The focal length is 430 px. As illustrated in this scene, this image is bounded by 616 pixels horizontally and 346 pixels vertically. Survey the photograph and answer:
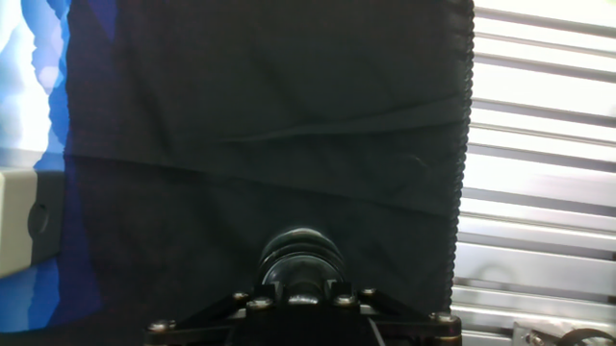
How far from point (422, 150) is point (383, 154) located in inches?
1.35

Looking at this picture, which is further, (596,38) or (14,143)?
(596,38)

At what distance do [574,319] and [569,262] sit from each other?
5.2 cm

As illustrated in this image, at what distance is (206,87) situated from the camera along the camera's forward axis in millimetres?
371

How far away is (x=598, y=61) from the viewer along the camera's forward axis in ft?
1.279

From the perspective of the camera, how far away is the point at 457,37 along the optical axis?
0.381m

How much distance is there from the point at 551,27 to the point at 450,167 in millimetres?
153

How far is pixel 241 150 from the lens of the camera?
1.223ft

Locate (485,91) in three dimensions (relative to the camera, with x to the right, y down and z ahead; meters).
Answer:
(0.154, -0.068, 0.385)

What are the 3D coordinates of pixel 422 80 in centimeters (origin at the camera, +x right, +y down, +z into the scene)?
(9.7, -7.8, 38.0)

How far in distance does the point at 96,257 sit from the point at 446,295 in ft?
0.993

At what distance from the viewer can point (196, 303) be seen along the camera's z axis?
37.3 centimetres

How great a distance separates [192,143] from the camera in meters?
0.371

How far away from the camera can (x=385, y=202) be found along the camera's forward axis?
0.380 metres

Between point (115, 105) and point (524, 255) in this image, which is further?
point (524, 255)

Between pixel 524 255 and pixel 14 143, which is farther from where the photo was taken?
pixel 524 255

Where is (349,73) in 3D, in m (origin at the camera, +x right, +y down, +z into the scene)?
(0.034, -0.083, 0.376)

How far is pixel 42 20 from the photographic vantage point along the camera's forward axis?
36.2cm

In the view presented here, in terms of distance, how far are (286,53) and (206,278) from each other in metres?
0.205

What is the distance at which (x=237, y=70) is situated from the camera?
1.219 feet

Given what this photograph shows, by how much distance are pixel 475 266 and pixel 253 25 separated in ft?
0.942
